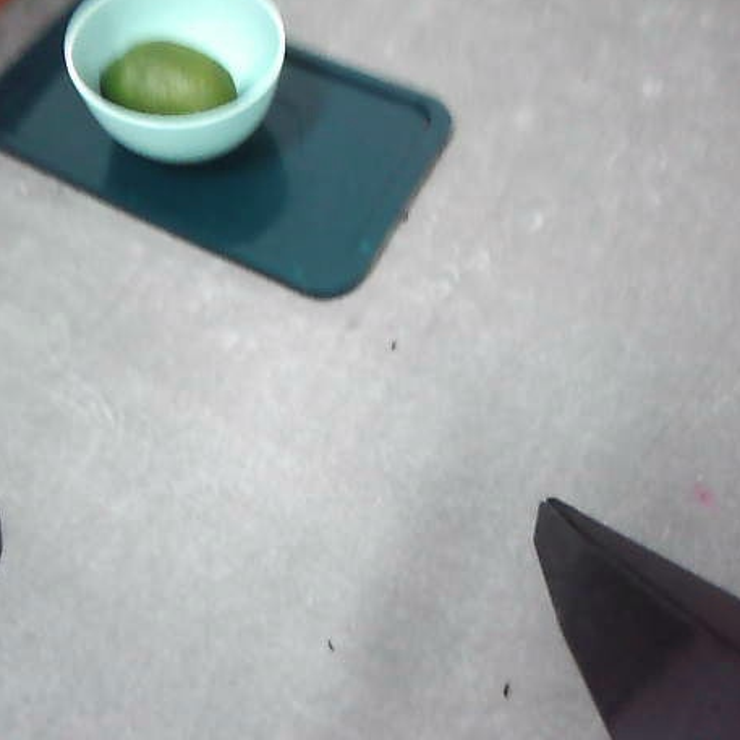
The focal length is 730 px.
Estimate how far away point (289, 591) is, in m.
0.323
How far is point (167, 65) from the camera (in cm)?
40.3
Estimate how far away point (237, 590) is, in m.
0.323
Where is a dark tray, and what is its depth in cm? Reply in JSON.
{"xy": [334, 188], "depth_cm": 42.8}
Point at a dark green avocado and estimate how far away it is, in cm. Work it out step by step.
Location: (167, 80)
Edge pixels: (101, 77), (232, 77)
Apparent size = 232 − 101 = 131 px
Real size ≈ 7.4 cm
Depth = focal length × real size ÷ apparent size = 730 × 7.4 ÷ 131 = 41.2 cm
